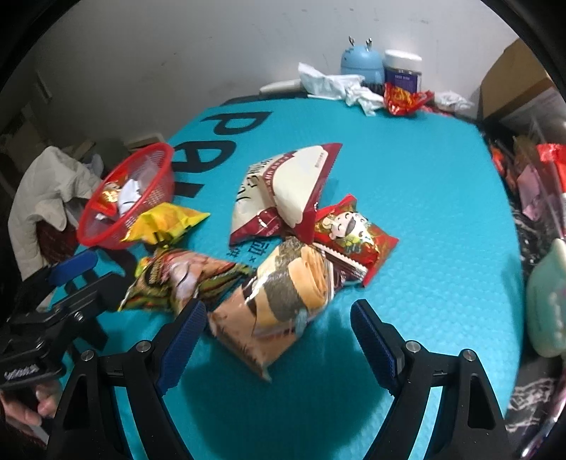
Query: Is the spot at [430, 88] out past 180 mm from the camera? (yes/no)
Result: Yes
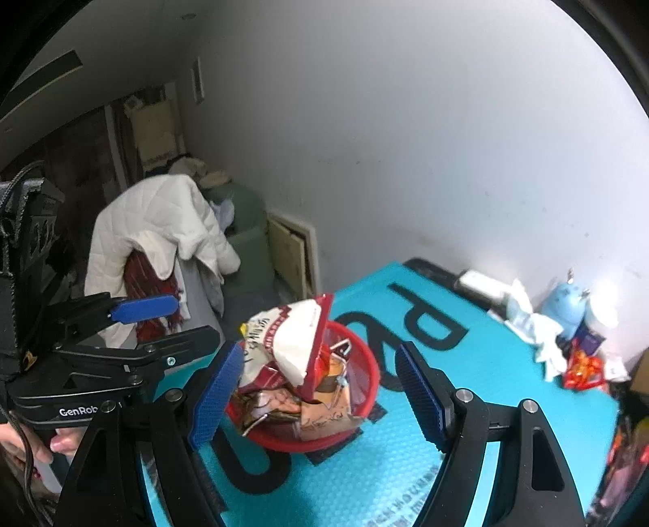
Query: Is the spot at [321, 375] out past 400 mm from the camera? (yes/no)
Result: No
